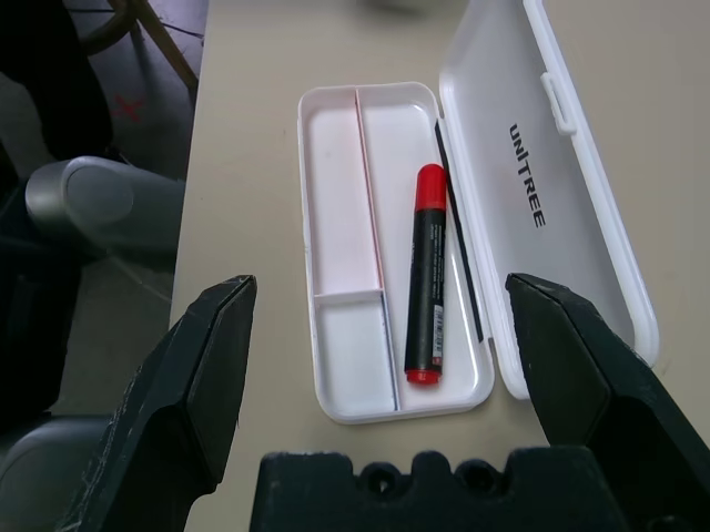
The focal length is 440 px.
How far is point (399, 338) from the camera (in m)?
0.222
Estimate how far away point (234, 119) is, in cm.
27.9
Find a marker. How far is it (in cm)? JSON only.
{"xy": [425, 324], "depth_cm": 21.4}
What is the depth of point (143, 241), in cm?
41.4
